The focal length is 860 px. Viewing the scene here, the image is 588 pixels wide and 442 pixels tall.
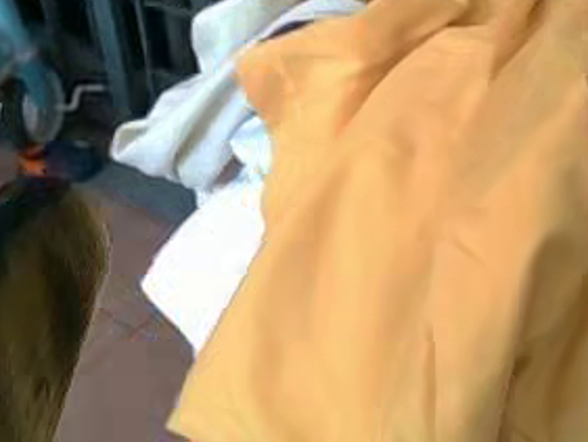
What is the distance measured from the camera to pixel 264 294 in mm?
248

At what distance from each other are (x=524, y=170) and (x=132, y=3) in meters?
1.190

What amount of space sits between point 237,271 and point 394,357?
115 millimetres

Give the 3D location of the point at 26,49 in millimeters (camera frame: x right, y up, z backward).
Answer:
(-418, 267, -1310)

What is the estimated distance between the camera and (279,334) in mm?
244

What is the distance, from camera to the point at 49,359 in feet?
0.285

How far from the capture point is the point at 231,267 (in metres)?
0.317

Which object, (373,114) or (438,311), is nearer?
(438,311)

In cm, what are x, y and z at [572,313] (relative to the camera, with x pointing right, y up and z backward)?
(6.9, -2.3, -20.9)

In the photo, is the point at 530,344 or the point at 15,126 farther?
the point at 15,126

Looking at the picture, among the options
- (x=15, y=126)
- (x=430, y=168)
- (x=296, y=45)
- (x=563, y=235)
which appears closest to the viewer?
(x=563, y=235)

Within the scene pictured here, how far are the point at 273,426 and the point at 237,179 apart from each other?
0.130m

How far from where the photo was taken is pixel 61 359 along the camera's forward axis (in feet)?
0.301

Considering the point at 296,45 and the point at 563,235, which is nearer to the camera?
the point at 563,235

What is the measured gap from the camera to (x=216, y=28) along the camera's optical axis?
38.1 centimetres

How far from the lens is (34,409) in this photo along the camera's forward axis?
8.3 centimetres

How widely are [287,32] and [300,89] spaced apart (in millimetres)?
27

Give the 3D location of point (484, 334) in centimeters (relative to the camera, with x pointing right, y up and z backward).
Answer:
(4.3, -2.5, -19.0)

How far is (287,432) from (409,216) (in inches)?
2.80

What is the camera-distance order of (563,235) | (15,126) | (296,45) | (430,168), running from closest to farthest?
(563,235) → (430,168) → (296,45) → (15,126)

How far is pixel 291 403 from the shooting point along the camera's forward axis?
239 mm

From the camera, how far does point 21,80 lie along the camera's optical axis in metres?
1.332

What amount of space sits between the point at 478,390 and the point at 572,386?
36 mm
